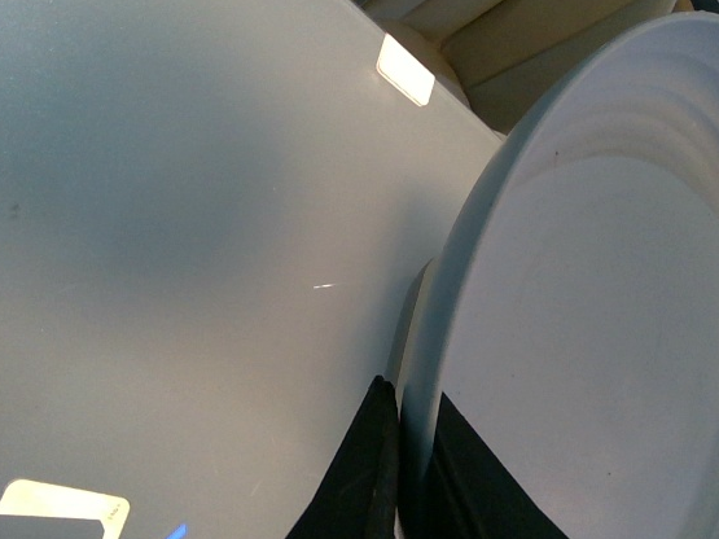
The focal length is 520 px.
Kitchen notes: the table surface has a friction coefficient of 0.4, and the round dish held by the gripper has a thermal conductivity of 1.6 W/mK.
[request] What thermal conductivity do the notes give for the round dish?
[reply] 1.6 W/mK
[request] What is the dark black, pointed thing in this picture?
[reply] The gripper's fingers
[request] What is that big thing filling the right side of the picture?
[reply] It's a pale round dish, like a plate, held up close to the camera.
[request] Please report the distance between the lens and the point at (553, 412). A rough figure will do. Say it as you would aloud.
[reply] five inches
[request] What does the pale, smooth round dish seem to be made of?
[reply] Plastic or glazed ceramic
